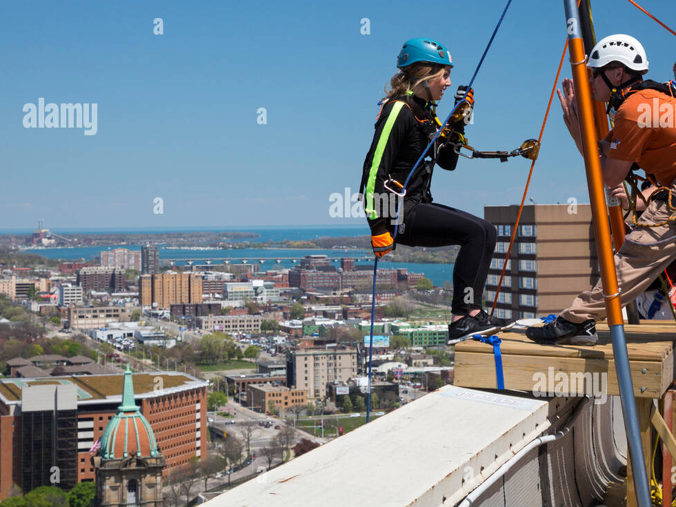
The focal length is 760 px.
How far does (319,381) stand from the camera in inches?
3134

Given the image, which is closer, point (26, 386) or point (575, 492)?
point (575, 492)

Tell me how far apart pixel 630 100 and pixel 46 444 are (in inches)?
2501

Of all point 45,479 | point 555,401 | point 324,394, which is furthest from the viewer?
point 324,394

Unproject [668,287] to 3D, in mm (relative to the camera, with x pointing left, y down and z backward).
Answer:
(-2521, 264, -5685)

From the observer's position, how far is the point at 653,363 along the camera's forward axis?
3.67 metres

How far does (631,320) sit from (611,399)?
3.37ft

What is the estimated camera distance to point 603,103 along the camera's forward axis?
4208 millimetres

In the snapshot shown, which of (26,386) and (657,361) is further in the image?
(26,386)

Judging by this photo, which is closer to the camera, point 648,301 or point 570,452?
point 570,452

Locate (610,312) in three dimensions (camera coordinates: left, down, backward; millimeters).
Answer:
(-1243, 268, -3413)

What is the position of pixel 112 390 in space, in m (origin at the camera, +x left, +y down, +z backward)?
(20.22, 12.29, -68.82)

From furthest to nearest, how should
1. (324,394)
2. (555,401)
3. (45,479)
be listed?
(324,394) > (45,479) > (555,401)

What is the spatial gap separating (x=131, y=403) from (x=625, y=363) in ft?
188

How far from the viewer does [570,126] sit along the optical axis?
3.90m

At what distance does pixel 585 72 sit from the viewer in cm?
339

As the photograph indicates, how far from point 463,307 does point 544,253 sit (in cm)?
4095

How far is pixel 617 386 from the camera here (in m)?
3.78

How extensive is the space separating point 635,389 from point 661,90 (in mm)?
1522

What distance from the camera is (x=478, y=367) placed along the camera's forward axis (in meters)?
4.12

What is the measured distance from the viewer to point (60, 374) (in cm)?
7653

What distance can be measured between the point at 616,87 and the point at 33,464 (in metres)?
63.4

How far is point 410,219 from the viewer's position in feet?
14.2
